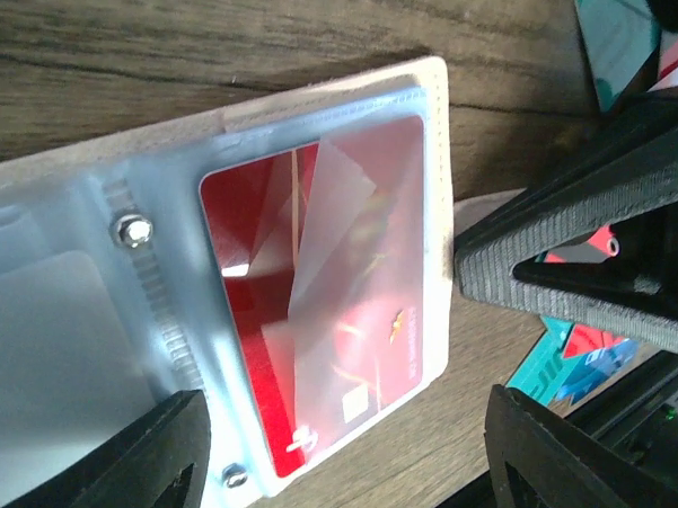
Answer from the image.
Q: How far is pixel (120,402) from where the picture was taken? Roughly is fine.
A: Roughly 9cm from the viewpoint.
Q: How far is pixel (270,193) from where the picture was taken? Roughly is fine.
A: Roughly 9cm from the viewpoint.
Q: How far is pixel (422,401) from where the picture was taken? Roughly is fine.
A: Roughly 16cm from the viewpoint.
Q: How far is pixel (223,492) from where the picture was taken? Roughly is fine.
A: Roughly 12cm from the viewpoint.
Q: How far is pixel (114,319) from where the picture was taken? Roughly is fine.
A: Roughly 8cm from the viewpoint.
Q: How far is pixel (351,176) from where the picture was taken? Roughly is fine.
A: Roughly 10cm from the viewpoint.
